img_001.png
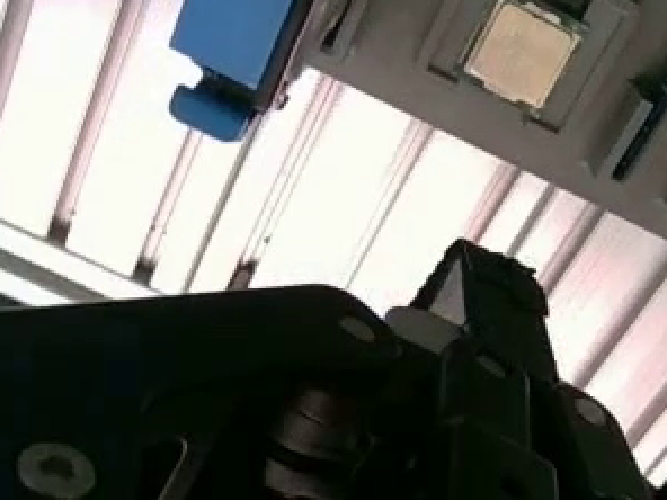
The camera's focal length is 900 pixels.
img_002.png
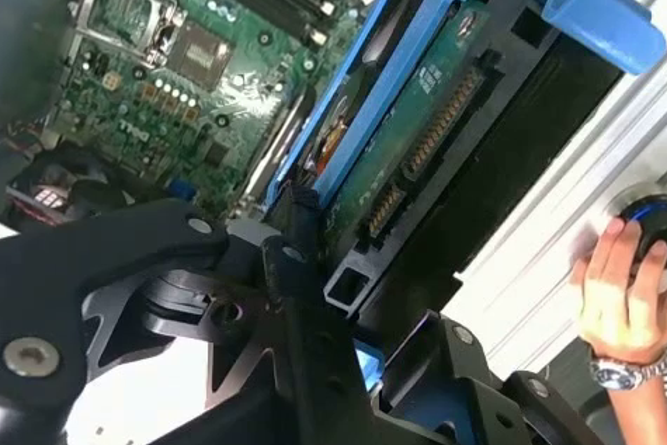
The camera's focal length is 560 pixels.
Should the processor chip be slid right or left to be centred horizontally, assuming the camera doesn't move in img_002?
Right

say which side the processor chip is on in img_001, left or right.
Right

